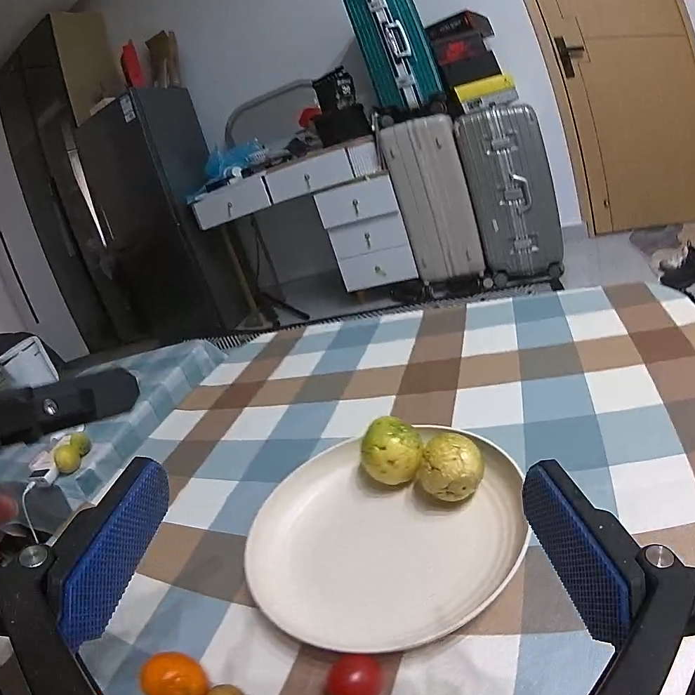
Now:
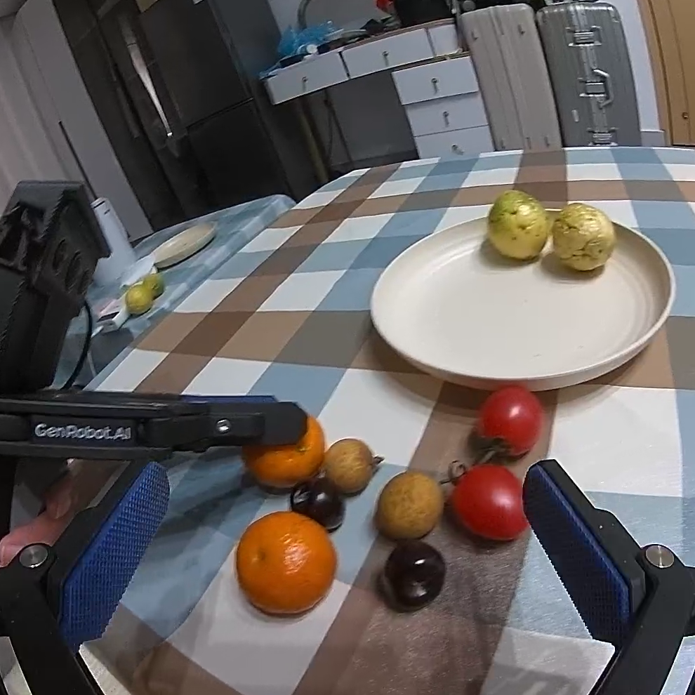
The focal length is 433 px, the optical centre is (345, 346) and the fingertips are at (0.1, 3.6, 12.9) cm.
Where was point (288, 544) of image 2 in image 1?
out of view
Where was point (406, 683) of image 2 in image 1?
out of view
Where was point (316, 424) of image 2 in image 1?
[199, 666]
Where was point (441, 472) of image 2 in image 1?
out of view
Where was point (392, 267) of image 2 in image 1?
[269, 501]
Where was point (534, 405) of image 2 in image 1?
[374, 669]
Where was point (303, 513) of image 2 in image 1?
out of view
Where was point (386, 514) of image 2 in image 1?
out of view
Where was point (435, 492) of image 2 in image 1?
out of view
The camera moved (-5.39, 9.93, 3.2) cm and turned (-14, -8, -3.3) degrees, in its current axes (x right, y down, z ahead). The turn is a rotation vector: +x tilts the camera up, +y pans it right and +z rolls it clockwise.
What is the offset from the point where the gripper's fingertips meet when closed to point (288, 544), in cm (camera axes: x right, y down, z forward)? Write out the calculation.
Match in image 1: out of view, so can't triangulate
Depth by eye ≈ 15.3 cm
Right of the camera ≈ -2.2 cm
Down from the camera ≈ 7.7 cm
Offset = (right, down, depth) − fingertips = (-2.2, 7.7, 15.3) − (0.1, 3.6, 12.9) = (-2.3, 4.1, 2.4) cm
Would closing now pinch that exact spot? no
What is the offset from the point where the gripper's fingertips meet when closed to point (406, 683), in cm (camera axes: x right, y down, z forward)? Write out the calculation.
Match in image 1: out of view, so can't triangulate
Depth by eye ≈ 12.2 cm
Right of the camera ≈ 2.2 cm
Down from the camera ≈ 12.4 cm
Offset = (right, down, depth) − fingertips = (2.2, 12.4, 12.2) − (0.1, 3.6, 12.9) = (2.1, 8.8, -0.7) cm
Would closing now pinch that exact spot? no
